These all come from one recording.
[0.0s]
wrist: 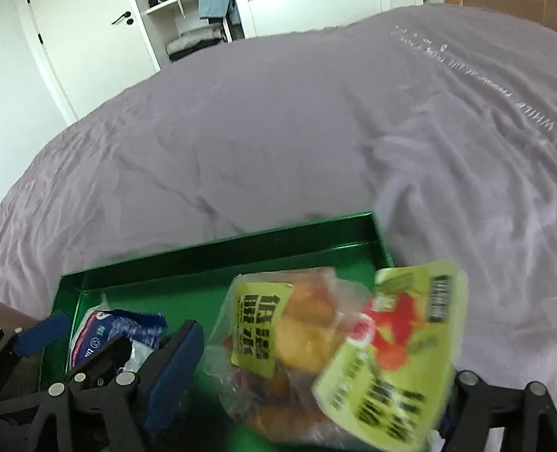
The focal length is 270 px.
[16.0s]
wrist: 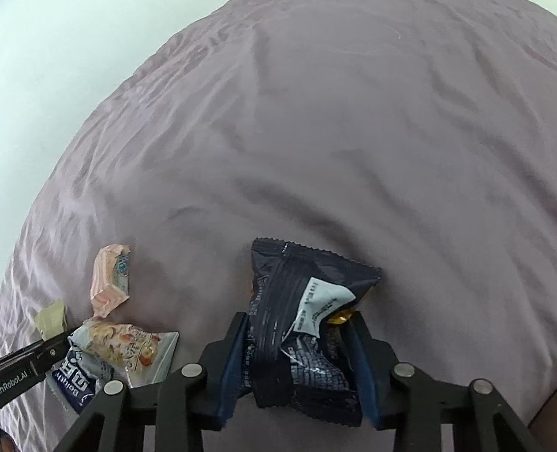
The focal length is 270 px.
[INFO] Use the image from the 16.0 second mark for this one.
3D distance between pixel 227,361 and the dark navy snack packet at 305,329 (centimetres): 2.7
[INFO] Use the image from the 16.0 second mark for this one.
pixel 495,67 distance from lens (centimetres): 17.0
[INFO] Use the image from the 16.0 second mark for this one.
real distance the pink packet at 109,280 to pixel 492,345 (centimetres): 21.7
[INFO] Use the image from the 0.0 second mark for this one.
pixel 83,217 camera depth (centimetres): 28.9
